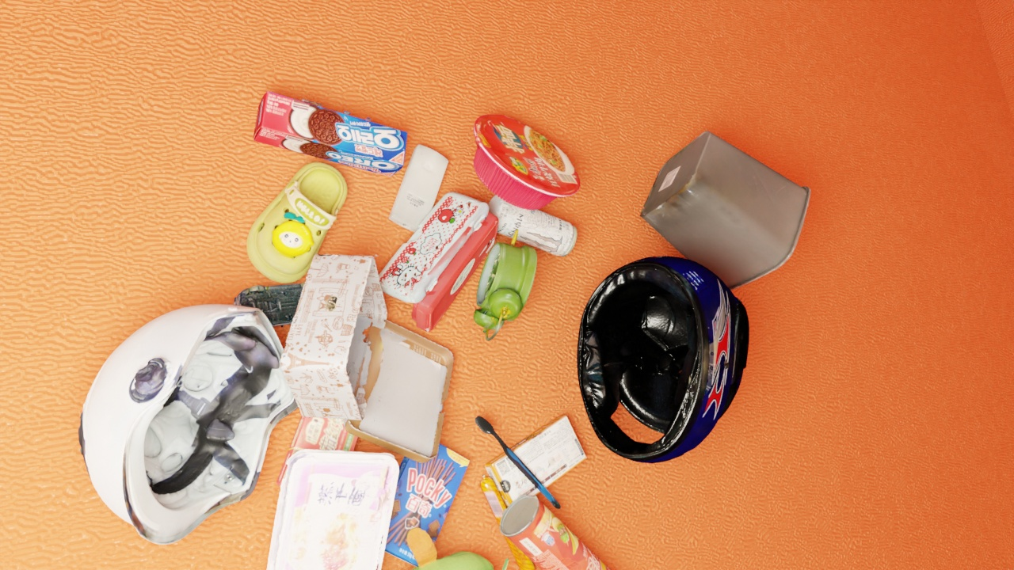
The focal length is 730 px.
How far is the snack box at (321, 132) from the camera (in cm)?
102.9
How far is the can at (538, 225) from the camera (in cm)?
116.1
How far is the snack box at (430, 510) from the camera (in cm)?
98.1
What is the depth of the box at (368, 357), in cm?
93.5
